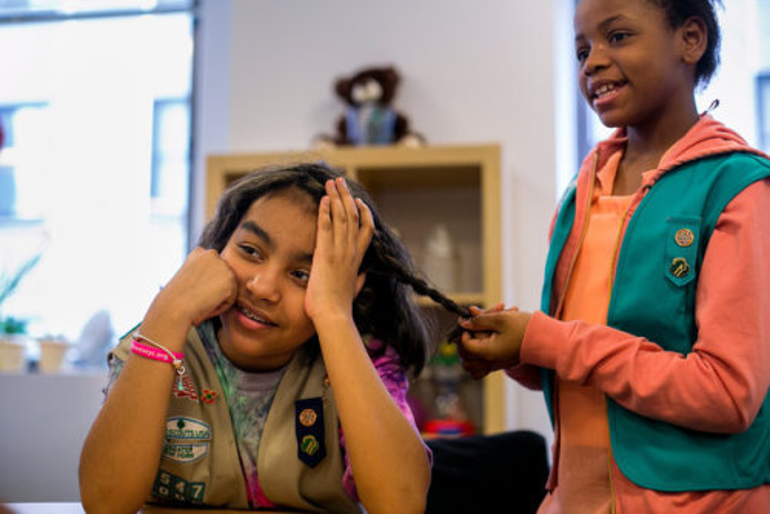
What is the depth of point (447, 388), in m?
3.031
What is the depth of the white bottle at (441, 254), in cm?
305.7
